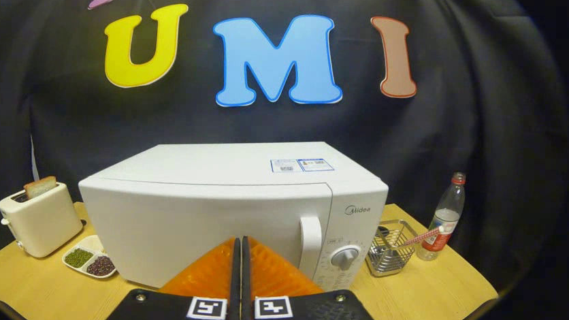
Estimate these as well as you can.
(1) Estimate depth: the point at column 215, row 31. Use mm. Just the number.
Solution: 516
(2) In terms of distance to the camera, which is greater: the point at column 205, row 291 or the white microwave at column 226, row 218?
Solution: white microwave at column 226, row 218
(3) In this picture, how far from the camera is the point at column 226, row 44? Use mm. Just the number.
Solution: 531
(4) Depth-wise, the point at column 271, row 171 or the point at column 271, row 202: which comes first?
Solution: point at column 271, row 202
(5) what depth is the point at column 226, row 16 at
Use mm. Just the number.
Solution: 506
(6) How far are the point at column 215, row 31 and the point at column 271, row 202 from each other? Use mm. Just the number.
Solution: 585
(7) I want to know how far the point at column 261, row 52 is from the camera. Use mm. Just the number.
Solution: 544
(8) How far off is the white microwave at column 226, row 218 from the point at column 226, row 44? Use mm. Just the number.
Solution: 550
